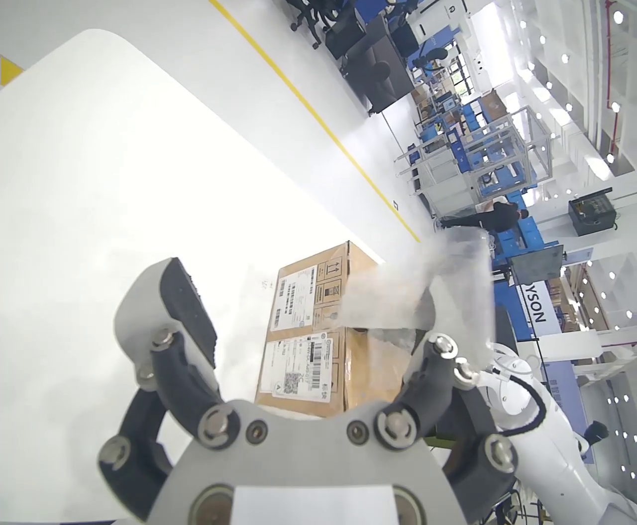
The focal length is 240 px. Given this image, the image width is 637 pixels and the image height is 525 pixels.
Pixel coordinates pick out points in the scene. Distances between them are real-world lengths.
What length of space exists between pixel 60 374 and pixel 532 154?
603.8 centimetres

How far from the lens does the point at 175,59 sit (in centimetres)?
114.9

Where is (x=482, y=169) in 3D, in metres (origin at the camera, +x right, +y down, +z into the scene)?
(3.121, -1.720, 4.133)

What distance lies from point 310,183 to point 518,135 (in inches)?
165.93

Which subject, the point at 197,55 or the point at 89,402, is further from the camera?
the point at 197,55

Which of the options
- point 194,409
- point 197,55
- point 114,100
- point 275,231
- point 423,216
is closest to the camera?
point 194,409

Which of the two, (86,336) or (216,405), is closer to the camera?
(216,405)

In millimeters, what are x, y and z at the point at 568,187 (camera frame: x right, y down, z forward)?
(5220, -1578, 4382)

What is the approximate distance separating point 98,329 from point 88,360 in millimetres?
31

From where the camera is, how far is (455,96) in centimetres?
492.8

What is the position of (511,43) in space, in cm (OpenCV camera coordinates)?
(385.5, -422.3, 398.8)

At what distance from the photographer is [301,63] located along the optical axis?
7.303 feet

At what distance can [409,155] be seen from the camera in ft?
14.99

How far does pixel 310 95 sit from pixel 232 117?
1.22 meters

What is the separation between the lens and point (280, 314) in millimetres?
402

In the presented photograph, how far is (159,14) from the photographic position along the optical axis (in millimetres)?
1125

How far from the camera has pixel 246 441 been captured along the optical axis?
0.06 m

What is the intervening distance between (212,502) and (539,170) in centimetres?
604.8

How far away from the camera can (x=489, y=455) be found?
0.201 feet

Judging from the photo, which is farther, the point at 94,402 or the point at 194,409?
the point at 94,402

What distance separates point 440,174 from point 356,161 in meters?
2.28

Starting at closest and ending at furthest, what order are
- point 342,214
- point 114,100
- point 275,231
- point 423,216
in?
point 114,100, point 275,231, point 342,214, point 423,216

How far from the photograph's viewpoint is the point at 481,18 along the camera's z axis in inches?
145.96
